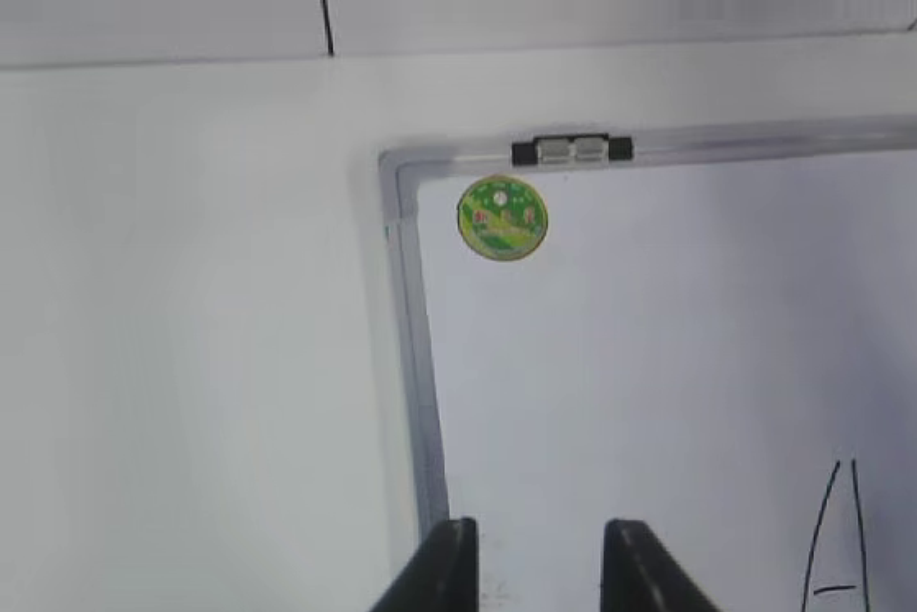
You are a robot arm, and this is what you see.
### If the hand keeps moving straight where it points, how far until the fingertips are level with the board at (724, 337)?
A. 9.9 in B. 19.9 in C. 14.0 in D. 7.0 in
C

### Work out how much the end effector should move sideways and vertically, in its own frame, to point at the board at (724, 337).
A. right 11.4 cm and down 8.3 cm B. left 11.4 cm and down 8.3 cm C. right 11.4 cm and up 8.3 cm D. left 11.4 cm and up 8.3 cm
A

